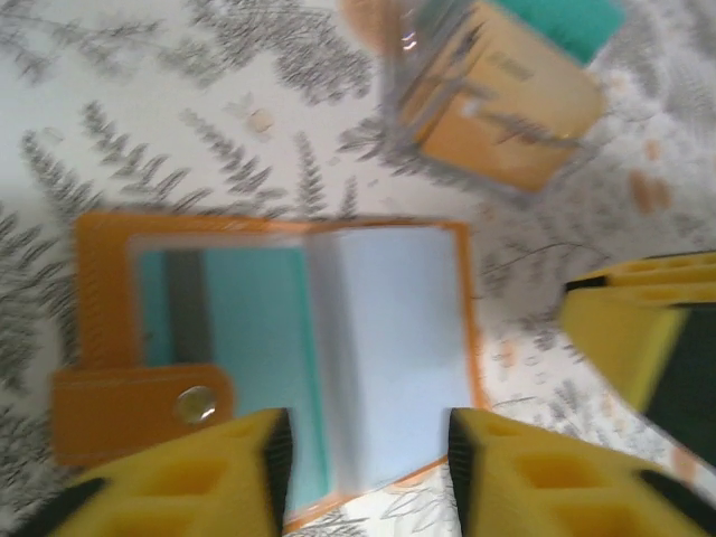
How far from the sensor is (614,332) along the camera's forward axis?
133 mm

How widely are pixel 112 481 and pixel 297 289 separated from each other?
0.308 feet

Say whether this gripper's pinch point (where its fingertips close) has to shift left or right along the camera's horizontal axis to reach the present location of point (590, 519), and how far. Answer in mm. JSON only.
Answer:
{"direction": "right", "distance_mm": 29}

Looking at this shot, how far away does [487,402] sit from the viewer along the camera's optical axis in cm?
21.0

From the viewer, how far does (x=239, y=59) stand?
0.165 m

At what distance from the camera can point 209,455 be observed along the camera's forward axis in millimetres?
71

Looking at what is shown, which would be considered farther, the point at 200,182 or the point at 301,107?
the point at 301,107

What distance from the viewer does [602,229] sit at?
0.986 feet

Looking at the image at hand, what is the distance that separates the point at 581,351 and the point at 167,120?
16.0cm

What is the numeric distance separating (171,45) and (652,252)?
14.08 inches

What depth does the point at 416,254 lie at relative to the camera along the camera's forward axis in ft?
0.601

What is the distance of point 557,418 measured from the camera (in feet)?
0.786

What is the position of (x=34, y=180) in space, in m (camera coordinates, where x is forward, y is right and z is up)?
(0.123, -0.093, 0.025)

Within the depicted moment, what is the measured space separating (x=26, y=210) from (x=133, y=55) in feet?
0.204

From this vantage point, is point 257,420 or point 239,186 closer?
point 257,420

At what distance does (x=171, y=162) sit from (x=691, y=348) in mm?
167

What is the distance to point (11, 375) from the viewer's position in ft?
0.372

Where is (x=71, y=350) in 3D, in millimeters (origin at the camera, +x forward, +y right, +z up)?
(121, -82, -23)

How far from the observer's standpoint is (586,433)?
0.253 meters

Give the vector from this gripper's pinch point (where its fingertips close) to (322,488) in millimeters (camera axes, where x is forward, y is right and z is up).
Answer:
(52, -15, -39)

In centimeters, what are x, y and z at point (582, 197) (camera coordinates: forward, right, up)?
(29.3, 14.9, 4.9)

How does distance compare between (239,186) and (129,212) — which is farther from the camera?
(239,186)

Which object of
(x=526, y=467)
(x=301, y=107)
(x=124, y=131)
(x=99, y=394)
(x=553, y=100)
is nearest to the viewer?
(x=526, y=467)

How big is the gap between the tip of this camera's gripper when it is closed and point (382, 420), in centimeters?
7.2

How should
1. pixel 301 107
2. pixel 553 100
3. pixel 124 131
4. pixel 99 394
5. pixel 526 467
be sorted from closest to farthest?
pixel 526 467, pixel 99 394, pixel 124 131, pixel 301 107, pixel 553 100

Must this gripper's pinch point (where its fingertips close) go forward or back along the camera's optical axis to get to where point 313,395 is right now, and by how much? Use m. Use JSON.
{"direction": "forward", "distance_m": 0.056}

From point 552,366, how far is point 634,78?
0.288m
